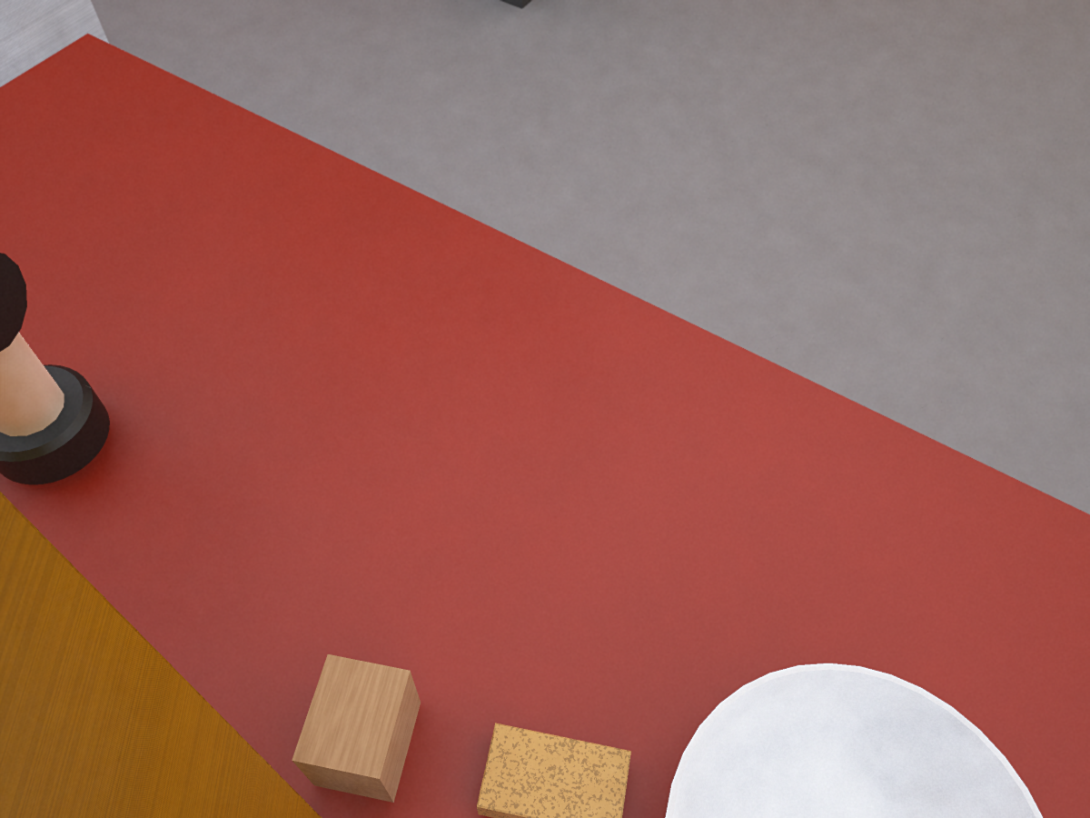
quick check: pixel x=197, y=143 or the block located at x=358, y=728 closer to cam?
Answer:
The block located at x=358, y=728, it seems.
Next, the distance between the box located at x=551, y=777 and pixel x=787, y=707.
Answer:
roughly 12.1 centimetres
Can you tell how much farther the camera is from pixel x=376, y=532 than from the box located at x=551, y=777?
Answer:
9.5 centimetres.
